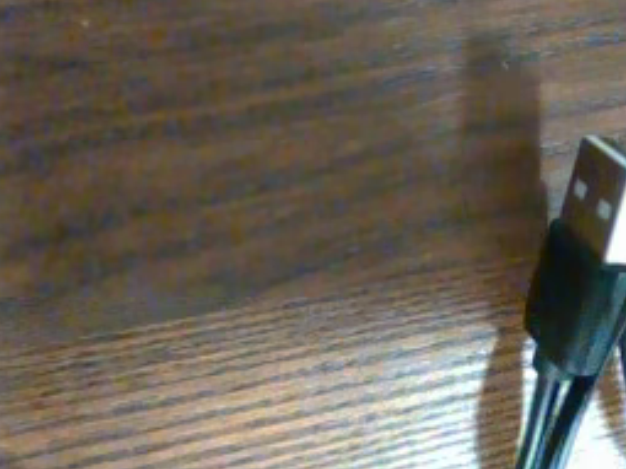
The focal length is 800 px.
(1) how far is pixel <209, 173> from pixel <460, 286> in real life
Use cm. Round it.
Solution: Around 4 centimetres, point to point.
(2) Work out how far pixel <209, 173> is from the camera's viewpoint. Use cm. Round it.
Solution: About 10 centimetres from the camera.
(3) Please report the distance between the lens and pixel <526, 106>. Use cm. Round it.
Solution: Around 10 centimetres.
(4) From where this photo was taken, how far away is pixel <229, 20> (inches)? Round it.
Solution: About 4 inches.
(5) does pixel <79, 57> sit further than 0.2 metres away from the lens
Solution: no
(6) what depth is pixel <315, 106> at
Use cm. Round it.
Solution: Close to 10 centimetres.
